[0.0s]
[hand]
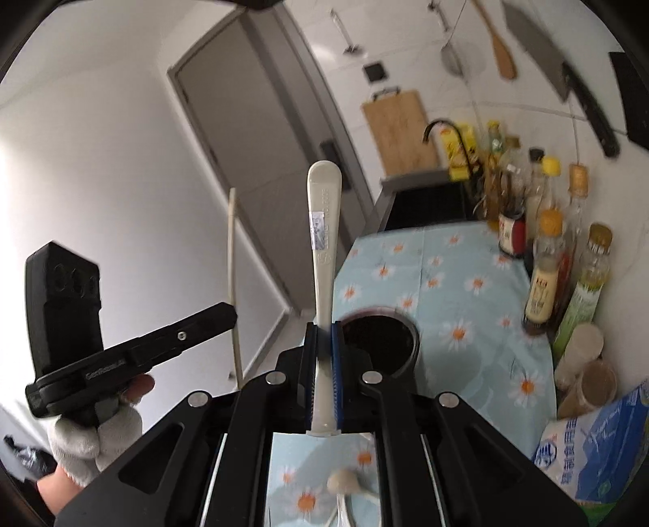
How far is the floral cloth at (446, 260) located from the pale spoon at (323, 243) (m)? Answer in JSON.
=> {"value_m": 0.502}
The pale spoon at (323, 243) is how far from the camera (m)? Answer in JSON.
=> {"value_m": 0.117}
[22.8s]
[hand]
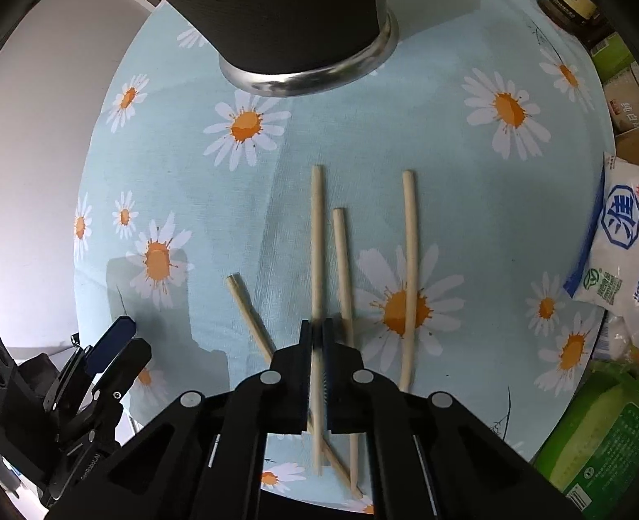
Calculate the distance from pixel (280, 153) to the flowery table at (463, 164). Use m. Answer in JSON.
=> {"value_m": 0.095}
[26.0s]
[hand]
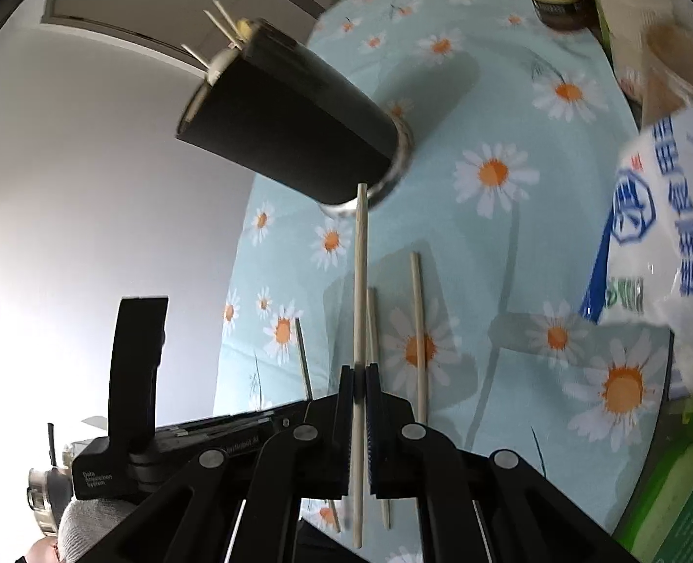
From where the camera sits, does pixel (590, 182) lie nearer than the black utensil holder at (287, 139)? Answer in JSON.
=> {"value": true}
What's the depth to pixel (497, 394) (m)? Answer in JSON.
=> {"value_m": 0.150}
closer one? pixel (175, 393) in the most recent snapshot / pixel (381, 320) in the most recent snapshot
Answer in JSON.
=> {"value": "pixel (381, 320) in the most recent snapshot"}
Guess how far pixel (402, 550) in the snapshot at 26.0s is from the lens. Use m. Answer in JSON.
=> {"value_m": 0.155}
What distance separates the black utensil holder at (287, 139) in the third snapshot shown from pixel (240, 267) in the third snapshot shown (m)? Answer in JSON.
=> {"value_m": 0.251}
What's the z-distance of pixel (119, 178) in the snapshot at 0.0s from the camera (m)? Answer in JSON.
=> {"value_m": 0.940}
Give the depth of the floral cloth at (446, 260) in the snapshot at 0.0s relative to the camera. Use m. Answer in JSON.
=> {"value_m": 0.528}
